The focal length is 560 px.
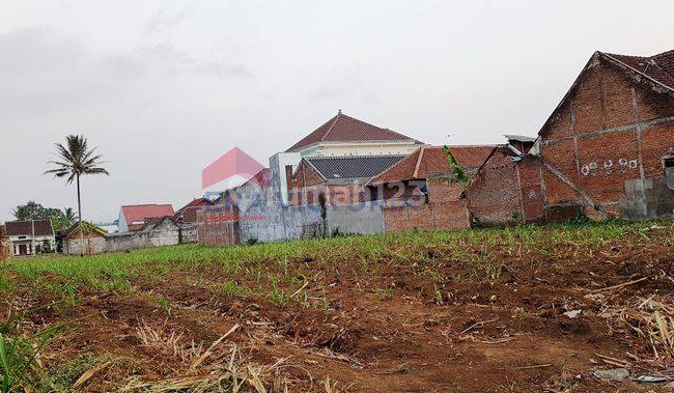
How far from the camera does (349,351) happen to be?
207 inches

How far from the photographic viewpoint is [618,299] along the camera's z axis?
20.3ft

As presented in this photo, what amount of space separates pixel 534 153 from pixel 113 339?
18412 millimetres

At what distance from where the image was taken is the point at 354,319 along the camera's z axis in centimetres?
625

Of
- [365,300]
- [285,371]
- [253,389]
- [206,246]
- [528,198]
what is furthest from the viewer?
[206,246]

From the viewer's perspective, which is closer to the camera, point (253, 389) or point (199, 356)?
point (253, 389)

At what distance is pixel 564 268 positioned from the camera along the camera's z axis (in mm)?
8115

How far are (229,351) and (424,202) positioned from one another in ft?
68.5

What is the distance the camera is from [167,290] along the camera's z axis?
994 cm

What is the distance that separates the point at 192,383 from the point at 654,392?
122 inches

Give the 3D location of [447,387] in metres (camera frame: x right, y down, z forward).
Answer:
(0.78, 1.35, 4.00)

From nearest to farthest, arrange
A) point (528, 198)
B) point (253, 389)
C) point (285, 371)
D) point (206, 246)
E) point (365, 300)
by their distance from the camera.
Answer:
point (253, 389) < point (285, 371) < point (365, 300) < point (528, 198) < point (206, 246)

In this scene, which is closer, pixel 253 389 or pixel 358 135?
pixel 253 389

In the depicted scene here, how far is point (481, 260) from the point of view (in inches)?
377

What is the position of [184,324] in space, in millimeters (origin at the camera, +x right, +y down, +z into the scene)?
(-1632, 1361, 5995)

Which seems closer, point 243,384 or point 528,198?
point 243,384

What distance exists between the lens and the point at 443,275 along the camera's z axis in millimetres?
8806

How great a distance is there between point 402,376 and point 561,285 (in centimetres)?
382

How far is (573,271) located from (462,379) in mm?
4356

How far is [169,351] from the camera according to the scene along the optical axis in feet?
15.0

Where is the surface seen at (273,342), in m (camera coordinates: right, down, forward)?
(-0.61, 1.40, 5.39)

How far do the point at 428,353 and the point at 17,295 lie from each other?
27.6 ft

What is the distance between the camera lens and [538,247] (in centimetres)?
1074
